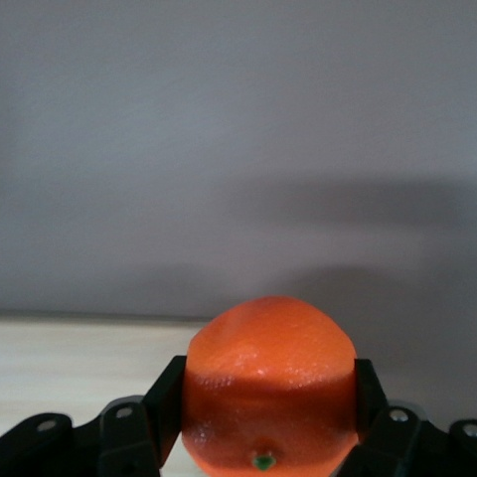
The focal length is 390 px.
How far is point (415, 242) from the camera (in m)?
0.25
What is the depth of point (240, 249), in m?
0.25
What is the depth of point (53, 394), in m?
0.25
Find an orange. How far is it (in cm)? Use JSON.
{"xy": [269, 380], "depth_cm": 12.8}
